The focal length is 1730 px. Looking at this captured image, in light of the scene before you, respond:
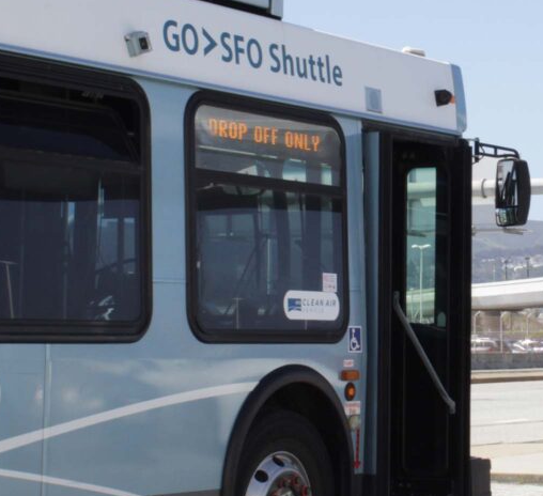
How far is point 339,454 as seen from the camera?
30.0ft

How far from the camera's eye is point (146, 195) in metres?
7.87

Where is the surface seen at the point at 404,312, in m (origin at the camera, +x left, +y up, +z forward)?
(-0.78, -0.38, 10.07)

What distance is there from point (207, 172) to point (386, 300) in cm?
166

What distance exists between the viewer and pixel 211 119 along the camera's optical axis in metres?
8.36

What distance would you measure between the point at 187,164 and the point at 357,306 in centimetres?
160

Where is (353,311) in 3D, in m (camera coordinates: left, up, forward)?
(-0.44, -0.34, 9.26)

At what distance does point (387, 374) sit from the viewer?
374 inches

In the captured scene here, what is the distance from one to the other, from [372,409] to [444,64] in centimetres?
229

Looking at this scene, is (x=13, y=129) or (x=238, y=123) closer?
(x=13, y=129)

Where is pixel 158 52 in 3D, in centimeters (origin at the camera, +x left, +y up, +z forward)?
(53, 91, 807)

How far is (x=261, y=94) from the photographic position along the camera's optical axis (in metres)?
8.71

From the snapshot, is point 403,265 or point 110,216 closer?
point 110,216

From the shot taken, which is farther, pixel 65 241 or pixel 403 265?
pixel 403 265

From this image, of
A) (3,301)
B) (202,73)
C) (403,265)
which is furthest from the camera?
(403,265)

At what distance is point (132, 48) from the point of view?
311 inches

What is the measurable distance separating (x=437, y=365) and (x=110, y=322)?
9.94 ft

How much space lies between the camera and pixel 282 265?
874 cm

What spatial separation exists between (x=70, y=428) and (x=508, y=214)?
13.1 feet

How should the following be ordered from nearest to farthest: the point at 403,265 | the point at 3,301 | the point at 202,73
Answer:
the point at 3,301
the point at 202,73
the point at 403,265

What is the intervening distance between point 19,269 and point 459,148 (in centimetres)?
392

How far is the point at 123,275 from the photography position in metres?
7.70

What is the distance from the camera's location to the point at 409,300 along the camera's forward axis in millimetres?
10124
